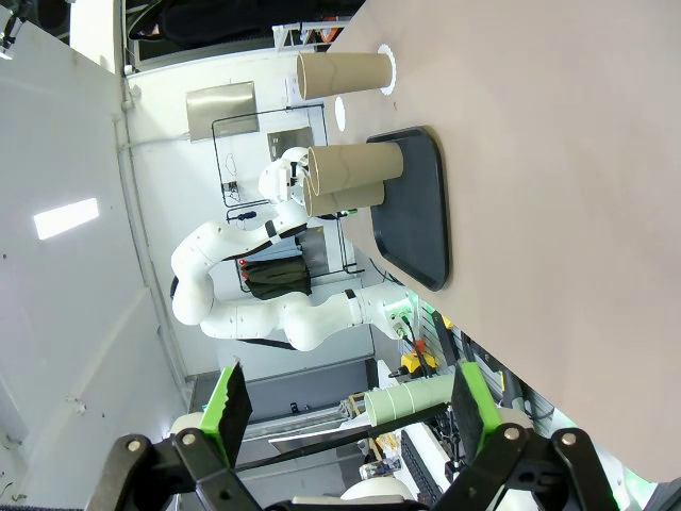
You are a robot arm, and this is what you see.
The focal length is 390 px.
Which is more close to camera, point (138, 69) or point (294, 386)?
Point (138, 69).
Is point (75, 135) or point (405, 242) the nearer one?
Point (405, 242).
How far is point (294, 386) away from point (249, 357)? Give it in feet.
2.8 ft.
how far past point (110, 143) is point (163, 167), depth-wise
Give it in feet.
2.3 ft.
